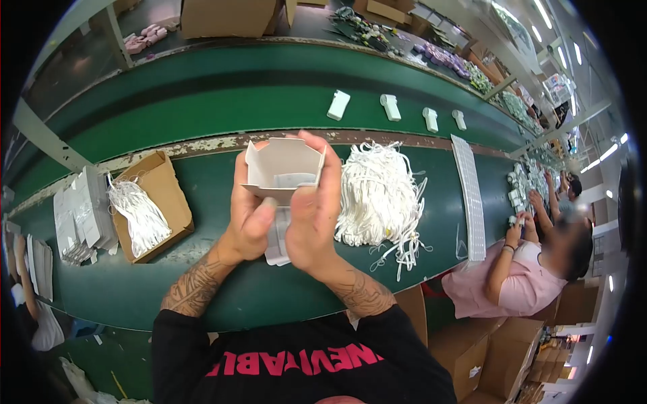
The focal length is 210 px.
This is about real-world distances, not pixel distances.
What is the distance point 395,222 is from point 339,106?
337mm

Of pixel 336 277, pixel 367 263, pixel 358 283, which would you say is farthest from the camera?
pixel 367 263

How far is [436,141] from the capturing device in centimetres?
63.0

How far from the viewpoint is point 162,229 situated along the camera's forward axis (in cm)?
34.4

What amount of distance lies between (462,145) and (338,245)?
67.1cm

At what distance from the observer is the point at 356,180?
0.418 metres

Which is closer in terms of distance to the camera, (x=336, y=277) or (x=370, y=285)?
(x=336, y=277)

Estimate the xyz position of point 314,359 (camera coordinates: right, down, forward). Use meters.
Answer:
(-0.005, 0.217, 0.238)

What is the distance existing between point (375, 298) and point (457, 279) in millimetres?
797

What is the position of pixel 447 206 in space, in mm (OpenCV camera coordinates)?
(414, -2, 575)

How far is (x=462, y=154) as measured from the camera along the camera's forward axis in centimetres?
63.3

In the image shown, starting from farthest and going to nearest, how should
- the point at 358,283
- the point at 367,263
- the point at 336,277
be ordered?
the point at 367,263
the point at 358,283
the point at 336,277

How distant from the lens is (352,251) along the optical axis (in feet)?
1.506

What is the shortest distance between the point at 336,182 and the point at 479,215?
0.711 meters

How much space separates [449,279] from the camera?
0.859m

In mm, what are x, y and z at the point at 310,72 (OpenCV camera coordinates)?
(-28, -538, 707)

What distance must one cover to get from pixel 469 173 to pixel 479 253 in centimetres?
30.0

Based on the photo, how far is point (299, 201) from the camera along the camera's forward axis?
0.161 meters

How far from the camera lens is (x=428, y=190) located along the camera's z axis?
1.833ft

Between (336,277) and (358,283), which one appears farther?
(358,283)

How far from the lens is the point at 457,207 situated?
1.940ft

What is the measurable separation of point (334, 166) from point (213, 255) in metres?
0.194
